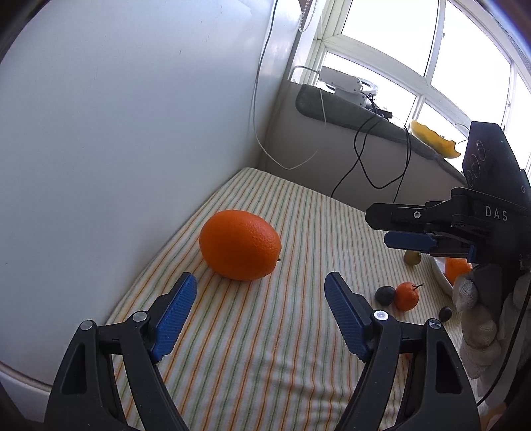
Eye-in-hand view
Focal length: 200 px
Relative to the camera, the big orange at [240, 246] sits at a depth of 16.3 centimeters.
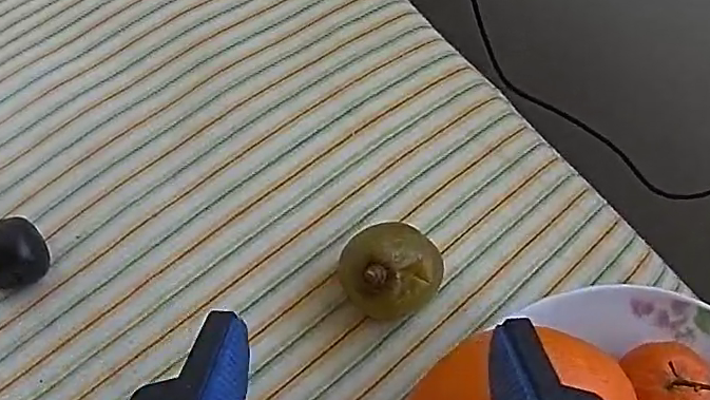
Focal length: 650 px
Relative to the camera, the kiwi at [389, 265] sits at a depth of 19.9 centimeters.
